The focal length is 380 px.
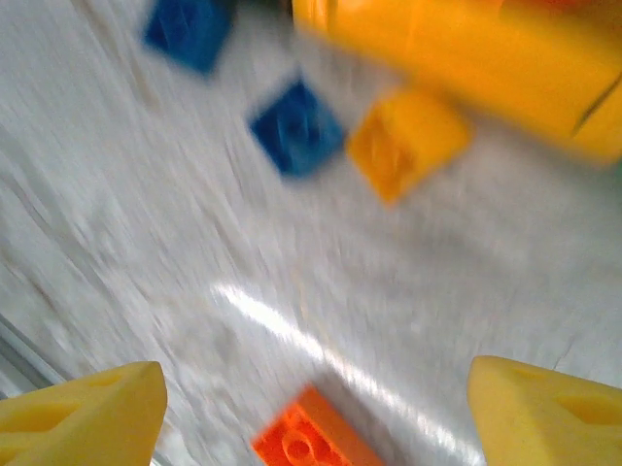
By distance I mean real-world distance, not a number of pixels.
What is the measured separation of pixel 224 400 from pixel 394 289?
105 millimetres

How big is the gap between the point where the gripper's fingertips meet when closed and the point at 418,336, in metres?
0.083

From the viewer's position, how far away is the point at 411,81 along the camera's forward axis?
6.31 inches

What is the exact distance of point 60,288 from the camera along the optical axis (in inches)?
8.94

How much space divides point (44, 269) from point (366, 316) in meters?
0.200

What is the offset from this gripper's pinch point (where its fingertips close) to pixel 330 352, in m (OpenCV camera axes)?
(0.008, 0.020, 0.082)

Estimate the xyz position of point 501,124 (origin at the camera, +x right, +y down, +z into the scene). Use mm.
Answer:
(76, -43, 150)

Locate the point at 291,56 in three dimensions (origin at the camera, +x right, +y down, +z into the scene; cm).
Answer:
(-1.0, -8.3, 17.7)

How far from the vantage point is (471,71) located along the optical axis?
0.118 metres

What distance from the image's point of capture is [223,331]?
193 millimetres

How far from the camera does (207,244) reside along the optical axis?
194 mm

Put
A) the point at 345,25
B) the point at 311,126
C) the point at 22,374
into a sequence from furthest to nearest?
the point at 22,374, the point at 311,126, the point at 345,25

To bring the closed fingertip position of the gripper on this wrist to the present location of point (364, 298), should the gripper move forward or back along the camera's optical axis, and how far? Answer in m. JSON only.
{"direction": "forward", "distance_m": 0.076}

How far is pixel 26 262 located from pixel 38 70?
4.66 inches

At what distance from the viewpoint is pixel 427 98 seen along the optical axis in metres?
0.143

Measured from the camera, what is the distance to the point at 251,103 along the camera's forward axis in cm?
18.5

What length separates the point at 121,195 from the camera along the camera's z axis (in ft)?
0.692

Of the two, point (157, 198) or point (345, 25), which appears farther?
point (157, 198)

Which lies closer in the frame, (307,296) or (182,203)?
(307,296)

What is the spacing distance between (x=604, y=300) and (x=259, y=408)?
15.6 centimetres

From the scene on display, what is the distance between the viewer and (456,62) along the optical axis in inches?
4.69

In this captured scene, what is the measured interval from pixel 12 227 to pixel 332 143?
22.0cm

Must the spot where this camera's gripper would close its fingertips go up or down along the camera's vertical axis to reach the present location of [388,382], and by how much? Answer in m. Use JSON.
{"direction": "down", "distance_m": 0.031}

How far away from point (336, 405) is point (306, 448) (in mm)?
24

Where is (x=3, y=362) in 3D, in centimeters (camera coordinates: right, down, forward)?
(-20.0, 8.4, 24.4)

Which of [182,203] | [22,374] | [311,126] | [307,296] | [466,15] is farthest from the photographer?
[22,374]

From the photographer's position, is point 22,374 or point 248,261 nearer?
point 248,261
